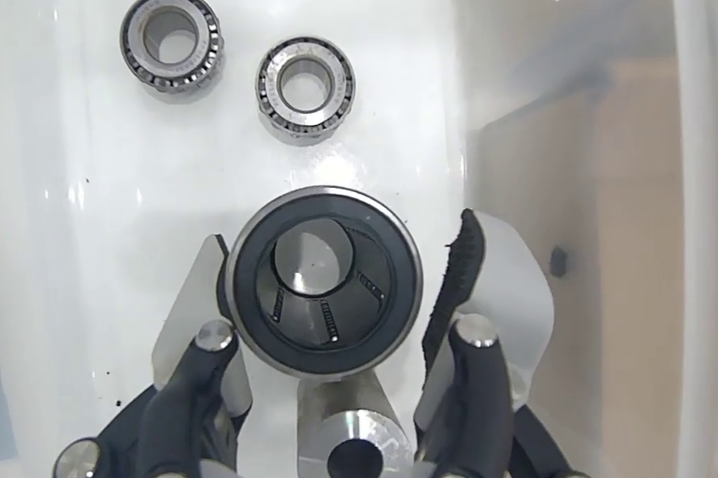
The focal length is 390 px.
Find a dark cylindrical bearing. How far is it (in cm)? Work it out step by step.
Pixel: (175, 14)
Opposite edges: (120, 41), (223, 41)
Size in pixels = 223 - 120 = 103 px
Real size ≈ 3.8 cm
Depth = focal length × real size / size in pixels = 390 × 3.8 / 103 = 14.4 cm
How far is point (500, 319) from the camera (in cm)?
8.9
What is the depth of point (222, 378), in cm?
8.3
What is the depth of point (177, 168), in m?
0.161
